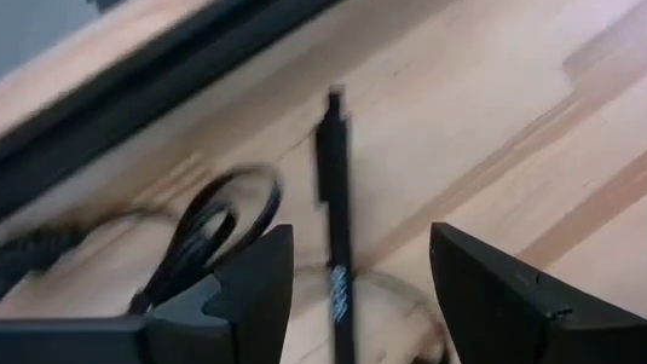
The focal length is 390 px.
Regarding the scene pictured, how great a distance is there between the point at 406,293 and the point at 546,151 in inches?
3.19

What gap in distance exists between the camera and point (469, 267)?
3.25 inches

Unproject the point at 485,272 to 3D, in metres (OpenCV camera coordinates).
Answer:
(0.032, 0.018, 0.076)

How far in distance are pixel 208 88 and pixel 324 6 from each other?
5.3 cm

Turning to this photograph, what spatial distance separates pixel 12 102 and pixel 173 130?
0.166ft

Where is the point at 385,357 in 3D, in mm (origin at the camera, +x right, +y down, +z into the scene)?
(25, 71, 158)

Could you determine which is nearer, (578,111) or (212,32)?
(212,32)

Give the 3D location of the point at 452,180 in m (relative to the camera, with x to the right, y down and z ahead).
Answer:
(0.052, -0.001, 0.155)

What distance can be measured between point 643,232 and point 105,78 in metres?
0.22

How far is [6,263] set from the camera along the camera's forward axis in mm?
126

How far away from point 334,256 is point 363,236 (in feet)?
0.05

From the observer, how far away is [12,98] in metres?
0.13

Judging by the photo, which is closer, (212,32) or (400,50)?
(212,32)

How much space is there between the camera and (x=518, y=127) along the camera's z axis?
0.511 ft

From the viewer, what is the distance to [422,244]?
0.16 m

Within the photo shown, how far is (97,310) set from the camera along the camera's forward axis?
147mm

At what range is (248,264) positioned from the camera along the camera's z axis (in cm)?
7.9

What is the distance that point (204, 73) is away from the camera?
5.36 inches

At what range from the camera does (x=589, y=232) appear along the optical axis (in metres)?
0.16

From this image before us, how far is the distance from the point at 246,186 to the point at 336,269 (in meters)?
0.05

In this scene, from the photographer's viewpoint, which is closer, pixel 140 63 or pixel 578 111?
pixel 140 63
